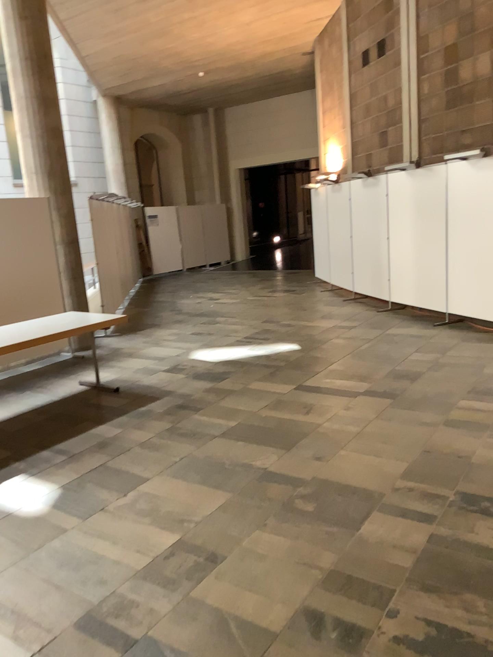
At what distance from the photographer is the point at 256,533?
2.70 metres

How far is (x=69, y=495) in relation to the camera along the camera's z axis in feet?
10.7

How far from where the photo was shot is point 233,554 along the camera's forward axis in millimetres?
2553

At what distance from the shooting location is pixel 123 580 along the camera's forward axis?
244 centimetres

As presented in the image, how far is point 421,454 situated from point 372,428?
1.63 ft

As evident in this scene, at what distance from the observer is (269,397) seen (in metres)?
4.67

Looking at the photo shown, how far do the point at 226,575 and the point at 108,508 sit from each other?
95 centimetres

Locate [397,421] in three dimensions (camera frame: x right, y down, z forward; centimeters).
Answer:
(110, 72, 394)

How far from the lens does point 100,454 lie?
3.79m

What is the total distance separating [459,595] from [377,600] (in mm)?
327

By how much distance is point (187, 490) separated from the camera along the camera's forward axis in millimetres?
3199

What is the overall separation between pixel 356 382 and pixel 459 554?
8.10 ft

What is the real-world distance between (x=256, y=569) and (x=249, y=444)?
137cm

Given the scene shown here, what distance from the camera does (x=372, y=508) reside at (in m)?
2.85

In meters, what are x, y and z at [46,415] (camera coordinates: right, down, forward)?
(-1.67, 0.79, 4.59)

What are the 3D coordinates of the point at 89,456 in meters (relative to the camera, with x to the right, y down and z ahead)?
(-1.07, 0.93, 3.76)

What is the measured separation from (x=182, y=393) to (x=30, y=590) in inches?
104

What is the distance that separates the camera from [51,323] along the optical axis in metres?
4.77
